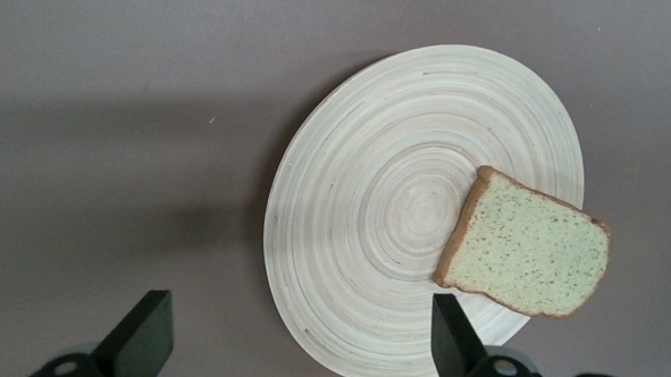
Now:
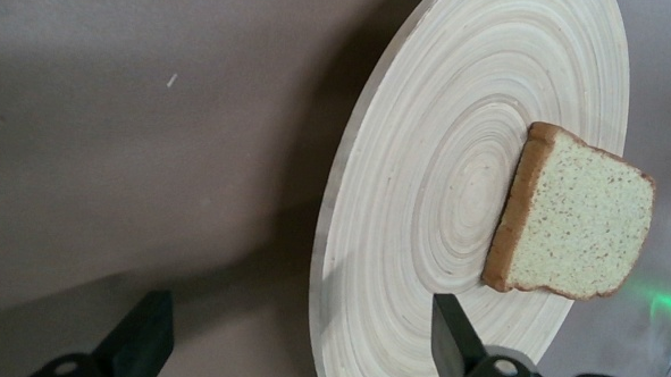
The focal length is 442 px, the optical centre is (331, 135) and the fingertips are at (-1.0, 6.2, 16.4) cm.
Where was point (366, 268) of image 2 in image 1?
[313, 236]
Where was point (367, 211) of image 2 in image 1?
[310, 200]
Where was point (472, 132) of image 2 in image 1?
[415, 165]
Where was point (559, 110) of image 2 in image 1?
[509, 159]
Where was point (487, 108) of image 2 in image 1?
[428, 150]
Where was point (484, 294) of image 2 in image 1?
[434, 289]
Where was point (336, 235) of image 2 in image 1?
[278, 206]
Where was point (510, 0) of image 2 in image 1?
[429, 81]
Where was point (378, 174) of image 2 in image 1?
[319, 180]
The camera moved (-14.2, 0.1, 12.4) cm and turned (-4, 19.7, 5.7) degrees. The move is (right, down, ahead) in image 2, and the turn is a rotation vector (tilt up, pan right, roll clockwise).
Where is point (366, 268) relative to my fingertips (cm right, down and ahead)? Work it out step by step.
Same point in image 1: (313, 236)
Lens distortion: small
Without the rotation = (313, 236) rotated by (4, -19.7, -5.7) degrees = (163, 219)
Disparity in x = 163 - 366 = -203 px
Pixels from centre = 163 - 331 = -168 px
Depth = (focal length · move right - pixels from centre · move ahead) / disparity = (442 · (-14.2) - (-168) · 12.4) / (-203) = (-6276.4 - (-2083.2)) / (-203) = -4193.2 / (-203) = 20.7 cm
Right of the camera = (x - centre x) · depth / focal length = (366 - 331) · 20.7 / 442 = 1.6 cm
Down from the camera = (y - centre y) · depth / focal length = (268 - 135) · 20.7 / 442 = 6.2 cm
Offset = (right, down, depth) - fingertips = (1.6, 6.2, 20.7) - (-1.0, 6.2, 16.4) = (2.6, 0.0, 4.3) cm
If I closed now, would that point be between the fingertips? no
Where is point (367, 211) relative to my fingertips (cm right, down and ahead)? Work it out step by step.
Same point in image 1: (310, 200)
Lens distortion: small
Without the rotation = (310, 200) rotated by (4, -19.7, -5.7) degrees = (155, 182)
Disparity in x = 155 - 367 = -212 px
Pixels from centre = 155 - 331 = -176 px
Depth = (focal length · move right - pixels from centre · move ahead) / disparity = (442 · (-14.2) - (-176) · 12.4) / (-212) = (-6276.4 - (-2182.4)) / (-212) = -4094 / (-212) = 19.3 cm
Right of the camera = (x - centre x) · depth / focal length = (367 - 331) · 19.3 / 442 = 1.6 cm
Down from the camera = (y - centre y) · depth / focal length = (211 - 135) · 19.3 / 442 = 3.3 cm
Offset = (right, down, depth) - fingertips = (1.6, 3.3, 19.3) - (-1.0, 6.2, 16.4) = (2.6, -2.9, 2.9) cm
If I closed now, would that point be between the fingertips? no
